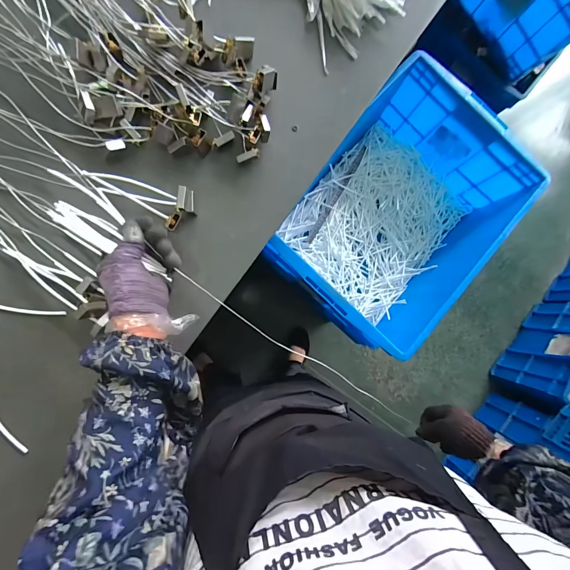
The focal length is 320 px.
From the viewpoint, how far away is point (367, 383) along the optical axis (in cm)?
117.8

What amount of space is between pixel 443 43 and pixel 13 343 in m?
1.392

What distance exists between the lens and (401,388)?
3.868 feet

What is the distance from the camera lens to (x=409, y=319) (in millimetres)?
690

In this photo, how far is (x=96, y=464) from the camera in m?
0.283

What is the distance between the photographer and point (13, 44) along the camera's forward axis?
443mm

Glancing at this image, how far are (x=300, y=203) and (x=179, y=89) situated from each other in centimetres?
42.8

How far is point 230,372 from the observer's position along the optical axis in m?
1.085

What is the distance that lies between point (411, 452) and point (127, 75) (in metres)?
0.594

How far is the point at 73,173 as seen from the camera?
442 millimetres

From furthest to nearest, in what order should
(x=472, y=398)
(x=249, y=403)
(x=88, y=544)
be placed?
(x=472, y=398), (x=249, y=403), (x=88, y=544)

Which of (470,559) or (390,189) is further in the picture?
(390,189)

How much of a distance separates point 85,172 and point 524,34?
47.30 inches

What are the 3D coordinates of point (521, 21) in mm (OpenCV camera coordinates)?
(667, -743, 892)

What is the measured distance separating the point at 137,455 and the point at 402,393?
1.081 m

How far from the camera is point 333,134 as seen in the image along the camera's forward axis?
528 millimetres

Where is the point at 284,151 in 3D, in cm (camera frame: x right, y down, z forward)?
(-0.1, -22.3, 52.7)

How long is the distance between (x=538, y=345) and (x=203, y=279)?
1115 mm

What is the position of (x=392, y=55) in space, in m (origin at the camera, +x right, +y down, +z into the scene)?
(0.186, -0.397, 0.548)

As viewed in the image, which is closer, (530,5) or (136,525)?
(136,525)

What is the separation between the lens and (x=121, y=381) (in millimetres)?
310

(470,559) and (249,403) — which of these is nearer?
(470,559)

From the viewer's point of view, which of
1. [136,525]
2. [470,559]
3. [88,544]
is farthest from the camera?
[136,525]
